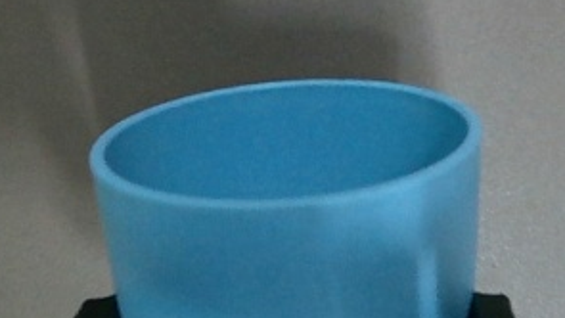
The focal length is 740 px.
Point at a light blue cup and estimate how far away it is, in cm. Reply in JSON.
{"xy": [290, 221], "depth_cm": 11.9}
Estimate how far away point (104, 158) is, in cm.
14.1
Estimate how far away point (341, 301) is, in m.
0.12
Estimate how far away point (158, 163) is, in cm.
16.7
